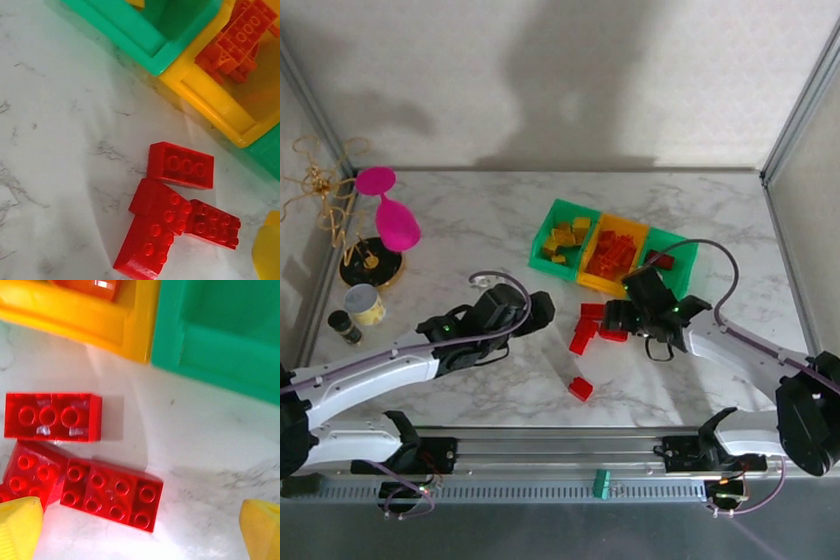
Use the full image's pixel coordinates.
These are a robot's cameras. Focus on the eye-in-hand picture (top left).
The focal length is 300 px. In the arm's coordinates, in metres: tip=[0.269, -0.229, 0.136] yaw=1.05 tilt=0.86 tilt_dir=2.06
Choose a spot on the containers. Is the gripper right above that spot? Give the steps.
Containers: at (216, 99)
Where the gripper would land: (7, 217)
Error right in the picture ≈ 0.167 m
Error up in the picture ≈ 0.104 m
Picture right, in the arm's axes = (cos(yaw), sin(yaw)) = (cos(1.05), sin(1.05)) = (0.498, 0.867)
Picture up, in the arm's axes = (-sin(yaw), cos(yaw)) = (-0.867, 0.498)
Move = error right × picture right + error up × picture up = 0.167 × (0.498, 0.867) + 0.104 × (-0.867, 0.498) = (-0.007, 0.197) m
Goal = tip + move = (0.269, -0.229) + (-0.007, 0.197) = (0.262, -0.032) m
Length of the move = √((-0.007)² + 0.197²) = 0.197 m
Lined up (within 0.02 m)? 0.197 ≥ 0.02, so no
